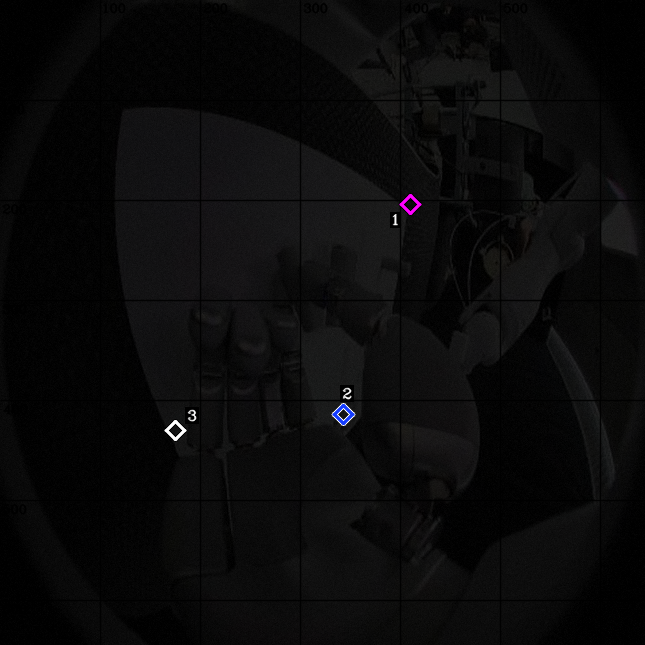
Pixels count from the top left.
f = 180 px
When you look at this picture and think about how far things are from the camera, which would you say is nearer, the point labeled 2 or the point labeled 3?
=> the point labeled 3
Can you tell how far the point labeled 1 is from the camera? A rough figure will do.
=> The depth is 309 millimeters.
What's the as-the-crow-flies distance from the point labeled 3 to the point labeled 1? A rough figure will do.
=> 444 millimeters or so.
